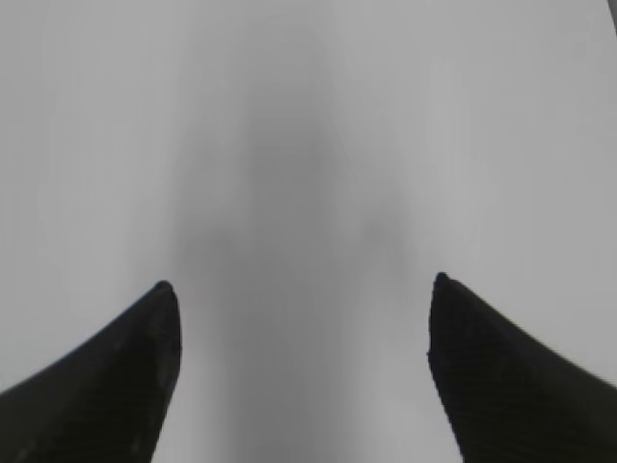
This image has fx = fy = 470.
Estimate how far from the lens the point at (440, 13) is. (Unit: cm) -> It's roughly 28.8 centimeters from the lens.
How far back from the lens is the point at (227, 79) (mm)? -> About 260 millimeters.
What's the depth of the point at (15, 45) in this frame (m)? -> 0.248 meters.
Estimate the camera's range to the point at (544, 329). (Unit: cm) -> Looks like 25.2 centimeters.
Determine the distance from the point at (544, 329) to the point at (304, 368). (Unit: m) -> Just about 0.129 meters.
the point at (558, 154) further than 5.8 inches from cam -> Yes.
